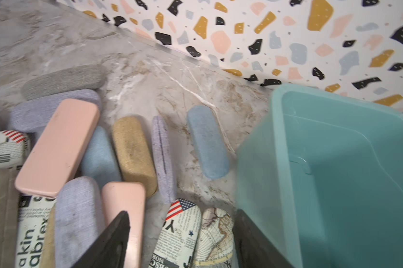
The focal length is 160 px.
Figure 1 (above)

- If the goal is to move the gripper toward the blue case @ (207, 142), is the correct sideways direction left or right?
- right
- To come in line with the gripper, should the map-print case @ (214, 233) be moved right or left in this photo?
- left
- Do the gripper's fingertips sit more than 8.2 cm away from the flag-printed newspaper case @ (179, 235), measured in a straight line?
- yes
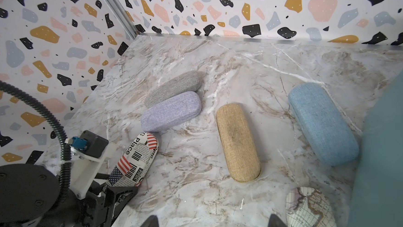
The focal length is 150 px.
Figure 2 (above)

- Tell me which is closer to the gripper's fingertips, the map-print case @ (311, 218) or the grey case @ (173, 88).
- the map-print case
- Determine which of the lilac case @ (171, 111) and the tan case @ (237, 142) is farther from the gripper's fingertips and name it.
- the lilac case
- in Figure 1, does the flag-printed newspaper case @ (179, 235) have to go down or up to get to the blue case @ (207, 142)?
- up
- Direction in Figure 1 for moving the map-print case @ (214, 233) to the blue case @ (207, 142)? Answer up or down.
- up
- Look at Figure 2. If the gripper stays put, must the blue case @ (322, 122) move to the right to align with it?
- no
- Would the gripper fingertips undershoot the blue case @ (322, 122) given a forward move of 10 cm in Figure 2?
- yes
